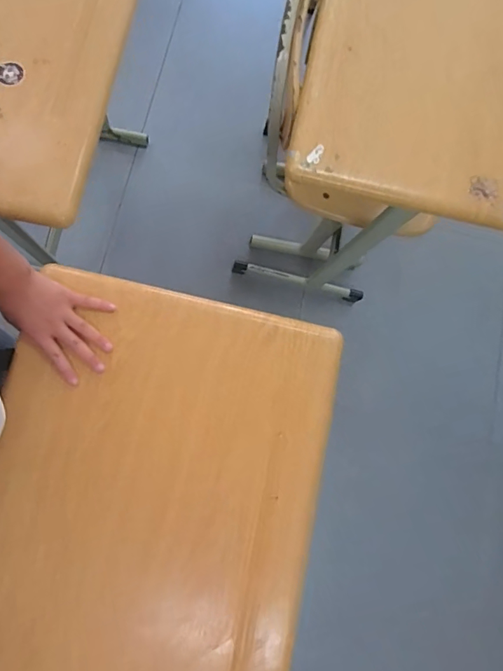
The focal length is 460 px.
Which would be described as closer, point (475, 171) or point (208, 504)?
point (208, 504)

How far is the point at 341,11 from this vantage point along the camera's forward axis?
677 mm

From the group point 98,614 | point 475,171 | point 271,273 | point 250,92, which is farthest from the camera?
point 250,92

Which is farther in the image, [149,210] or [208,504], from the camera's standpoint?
[149,210]

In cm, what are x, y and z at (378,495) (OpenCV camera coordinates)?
(40.7, 51.7, 166.3)

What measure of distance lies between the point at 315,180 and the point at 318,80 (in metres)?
0.153

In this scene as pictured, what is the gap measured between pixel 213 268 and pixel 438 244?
2.663 ft

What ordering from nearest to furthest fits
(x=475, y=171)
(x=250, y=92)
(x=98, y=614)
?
(x=98, y=614)
(x=475, y=171)
(x=250, y=92)

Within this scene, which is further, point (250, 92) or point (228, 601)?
point (250, 92)

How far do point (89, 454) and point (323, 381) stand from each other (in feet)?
1.006

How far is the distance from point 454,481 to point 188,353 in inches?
50.91

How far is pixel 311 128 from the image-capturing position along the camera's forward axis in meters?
0.645

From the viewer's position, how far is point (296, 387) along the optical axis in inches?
23.79

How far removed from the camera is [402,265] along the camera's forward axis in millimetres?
1726

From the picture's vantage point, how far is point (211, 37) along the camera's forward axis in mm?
1589

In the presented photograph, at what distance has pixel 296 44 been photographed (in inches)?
26.24

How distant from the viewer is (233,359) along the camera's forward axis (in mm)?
602

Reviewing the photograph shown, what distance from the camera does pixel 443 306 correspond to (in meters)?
1.677

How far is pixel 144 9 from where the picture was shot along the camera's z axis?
4.955ft

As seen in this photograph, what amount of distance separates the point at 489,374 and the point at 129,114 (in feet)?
4.742

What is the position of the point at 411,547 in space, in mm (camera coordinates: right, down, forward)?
(480, 642, 1580)

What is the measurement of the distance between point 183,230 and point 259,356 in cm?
90.3

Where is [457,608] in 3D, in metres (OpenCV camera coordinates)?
(0.565, 0.751, 1.469)
